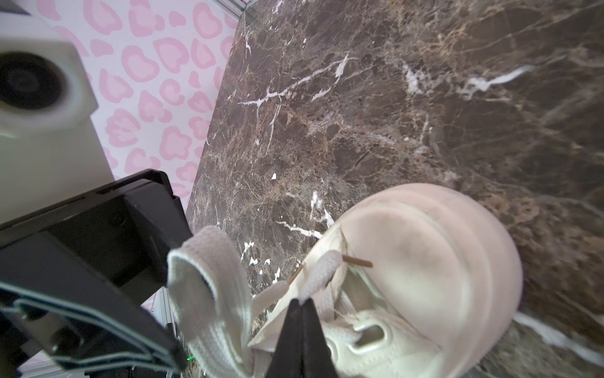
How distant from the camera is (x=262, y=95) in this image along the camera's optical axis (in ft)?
1.16

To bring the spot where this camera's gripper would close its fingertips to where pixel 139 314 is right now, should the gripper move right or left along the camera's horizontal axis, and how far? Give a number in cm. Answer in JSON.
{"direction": "left", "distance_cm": 5.8}

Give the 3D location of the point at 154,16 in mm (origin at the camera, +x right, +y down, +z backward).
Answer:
(-343, -377, -492)

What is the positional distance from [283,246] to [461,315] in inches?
7.14

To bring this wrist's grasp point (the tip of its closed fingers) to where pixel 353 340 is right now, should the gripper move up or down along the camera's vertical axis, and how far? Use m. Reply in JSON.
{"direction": "down", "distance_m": 0.018}

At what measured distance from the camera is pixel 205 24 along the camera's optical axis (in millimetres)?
548

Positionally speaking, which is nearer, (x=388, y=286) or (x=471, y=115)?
(x=388, y=286)

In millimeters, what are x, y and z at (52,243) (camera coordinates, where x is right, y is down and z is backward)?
(-102, 20, -86)

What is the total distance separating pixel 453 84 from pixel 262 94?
280mm

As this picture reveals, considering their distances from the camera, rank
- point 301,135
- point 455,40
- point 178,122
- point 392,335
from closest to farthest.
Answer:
point 392,335 < point 455,40 < point 301,135 < point 178,122

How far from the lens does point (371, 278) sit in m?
0.11

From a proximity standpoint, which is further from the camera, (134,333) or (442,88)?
(442,88)

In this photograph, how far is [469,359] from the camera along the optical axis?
3.41 inches

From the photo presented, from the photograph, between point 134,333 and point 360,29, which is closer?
point 134,333

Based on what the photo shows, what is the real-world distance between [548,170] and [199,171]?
1.952 feet

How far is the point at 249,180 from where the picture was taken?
335 mm

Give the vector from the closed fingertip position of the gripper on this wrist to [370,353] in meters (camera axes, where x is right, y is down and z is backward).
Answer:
(0.034, 0.021, -0.005)

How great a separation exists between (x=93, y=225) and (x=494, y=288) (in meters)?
0.18

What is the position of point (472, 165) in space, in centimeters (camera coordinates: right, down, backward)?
(10.1, -1.3, -12.5)

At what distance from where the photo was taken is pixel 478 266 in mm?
83

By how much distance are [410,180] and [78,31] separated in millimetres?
682

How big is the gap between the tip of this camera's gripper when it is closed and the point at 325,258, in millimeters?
24

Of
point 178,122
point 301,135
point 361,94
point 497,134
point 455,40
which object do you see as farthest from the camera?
point 178,122

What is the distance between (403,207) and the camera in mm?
103

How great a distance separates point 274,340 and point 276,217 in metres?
0.16

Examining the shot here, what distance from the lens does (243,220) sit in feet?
1.08

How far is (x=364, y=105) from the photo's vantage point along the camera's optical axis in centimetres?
19.2
